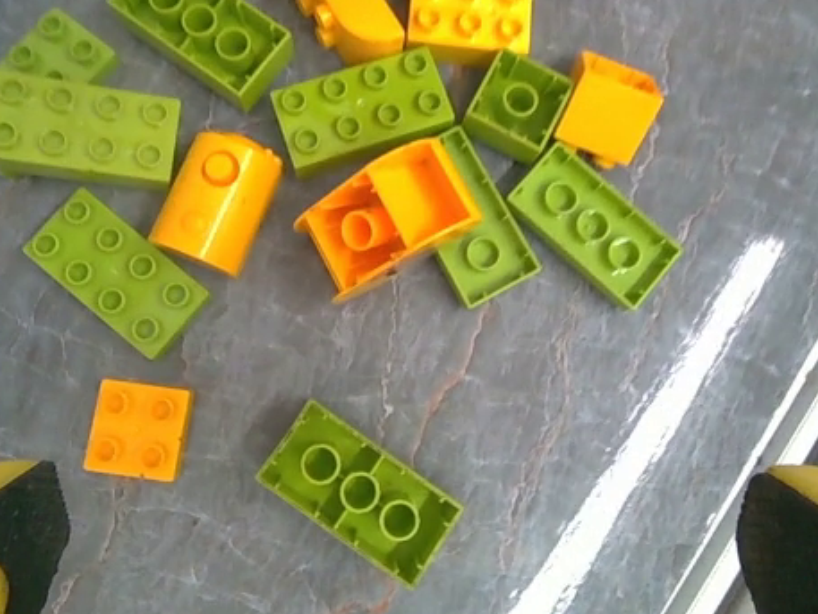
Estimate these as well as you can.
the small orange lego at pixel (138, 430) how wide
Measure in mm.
around 32 mm
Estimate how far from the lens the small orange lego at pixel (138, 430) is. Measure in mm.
around 245 mm
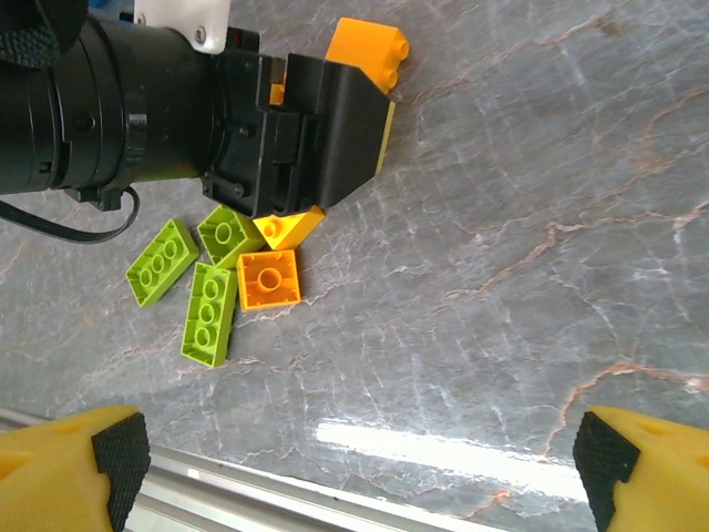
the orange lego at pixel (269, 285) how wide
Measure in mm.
around 33 mm
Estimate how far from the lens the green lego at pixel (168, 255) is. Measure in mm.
around 304 mm
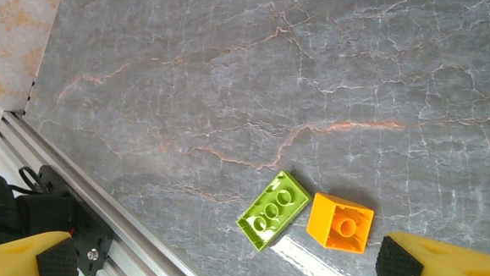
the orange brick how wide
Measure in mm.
around 41 mm
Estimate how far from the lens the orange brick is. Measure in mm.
around 230 mm
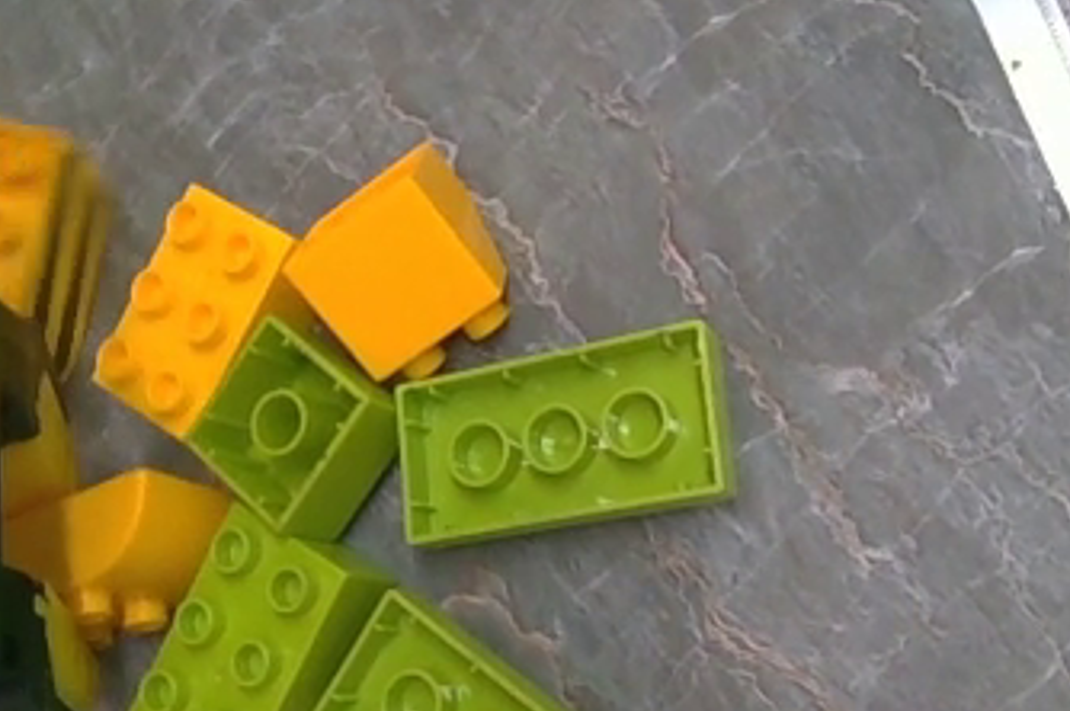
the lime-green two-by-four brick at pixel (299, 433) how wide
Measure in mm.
around 36 mm
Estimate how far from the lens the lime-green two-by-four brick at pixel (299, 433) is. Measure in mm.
around 244 mm
